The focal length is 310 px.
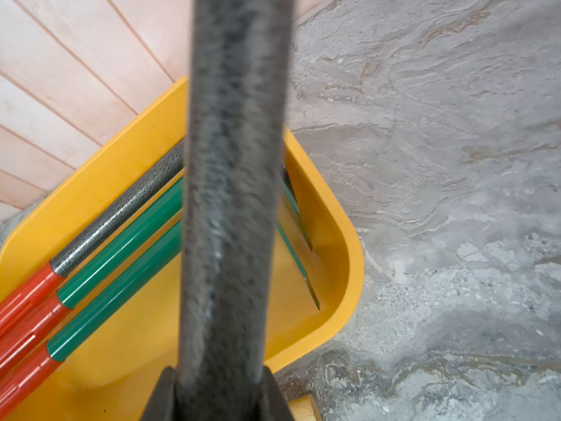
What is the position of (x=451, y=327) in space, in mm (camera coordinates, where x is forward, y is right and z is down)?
(241, 114, 75)

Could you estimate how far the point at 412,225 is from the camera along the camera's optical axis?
0.266 meters

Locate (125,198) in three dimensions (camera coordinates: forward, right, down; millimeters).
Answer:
(282, -154, -11)

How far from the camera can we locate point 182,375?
0.265ft

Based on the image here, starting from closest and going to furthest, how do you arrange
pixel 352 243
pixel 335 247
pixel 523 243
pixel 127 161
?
1. pixel 352 243
2. pixel 335 247
3. pixel 523 243
4. pixel 127 161

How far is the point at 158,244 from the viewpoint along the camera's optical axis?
27.5 cm

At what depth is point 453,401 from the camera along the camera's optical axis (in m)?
0.228

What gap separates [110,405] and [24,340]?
0.350 feet

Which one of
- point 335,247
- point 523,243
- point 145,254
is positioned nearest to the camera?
point 335,247

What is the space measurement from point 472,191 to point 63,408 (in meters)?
0.414

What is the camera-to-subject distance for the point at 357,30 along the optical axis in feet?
1.091

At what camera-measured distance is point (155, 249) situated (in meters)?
0.273

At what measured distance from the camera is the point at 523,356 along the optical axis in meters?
0.227

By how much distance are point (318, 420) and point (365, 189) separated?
17.2cm

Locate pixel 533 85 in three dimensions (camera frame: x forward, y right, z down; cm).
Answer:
(27.2, 18.2, -8.6)

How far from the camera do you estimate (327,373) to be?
252 mm

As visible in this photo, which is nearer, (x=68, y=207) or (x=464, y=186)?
(x=464, y=186)

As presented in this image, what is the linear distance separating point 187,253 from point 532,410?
242mm

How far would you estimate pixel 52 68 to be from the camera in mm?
315

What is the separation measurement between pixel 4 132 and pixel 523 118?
1.818 feet

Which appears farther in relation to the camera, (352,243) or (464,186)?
(464,186)

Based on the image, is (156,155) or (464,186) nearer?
(464,186)

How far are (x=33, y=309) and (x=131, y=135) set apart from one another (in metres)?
0.188
